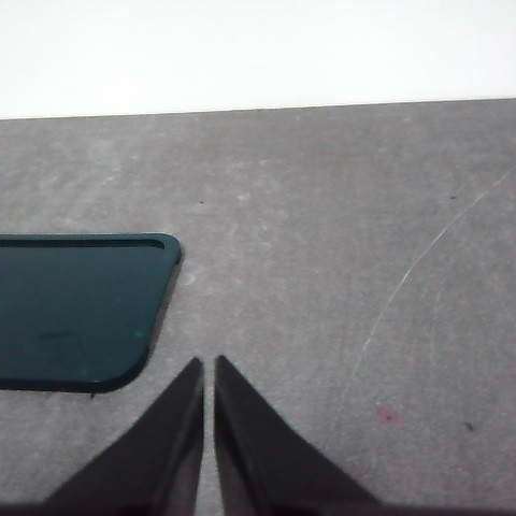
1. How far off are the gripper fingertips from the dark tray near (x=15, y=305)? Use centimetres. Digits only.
25.9
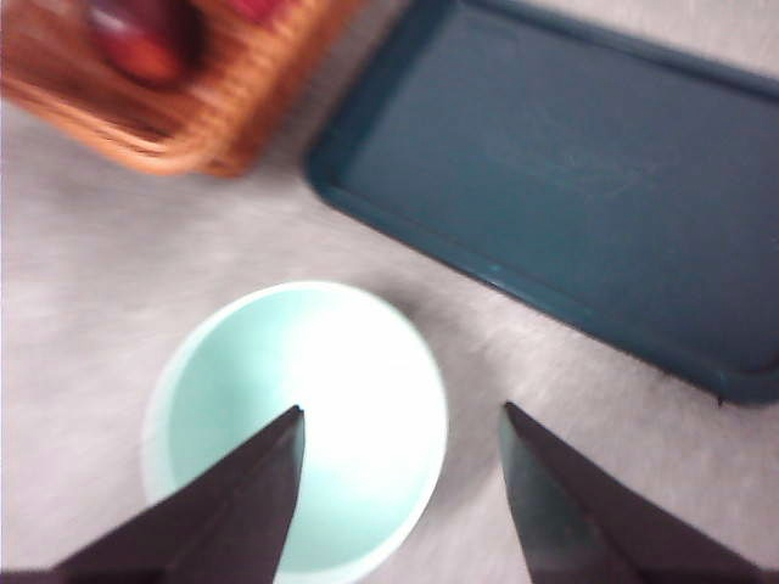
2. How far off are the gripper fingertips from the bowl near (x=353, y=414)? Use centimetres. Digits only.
14.7
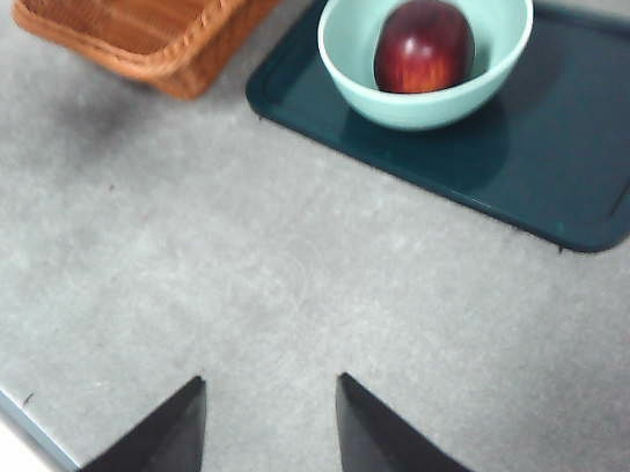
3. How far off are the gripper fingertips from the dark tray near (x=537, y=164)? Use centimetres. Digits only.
25.9
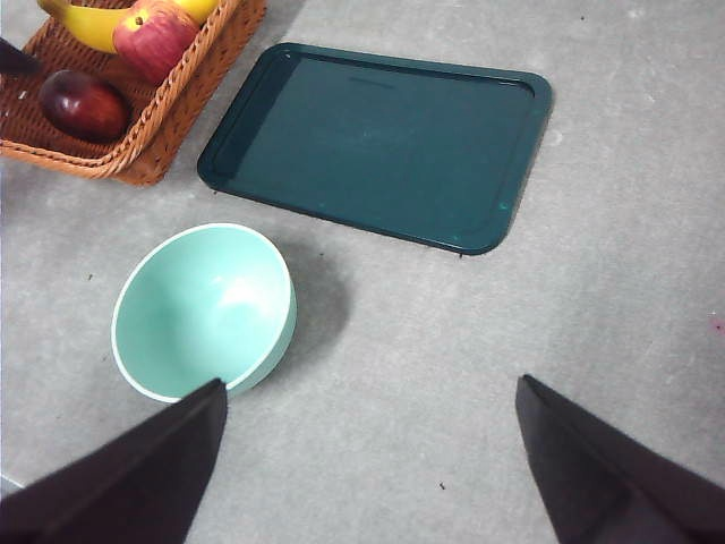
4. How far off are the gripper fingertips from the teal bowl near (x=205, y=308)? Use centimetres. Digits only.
29.1
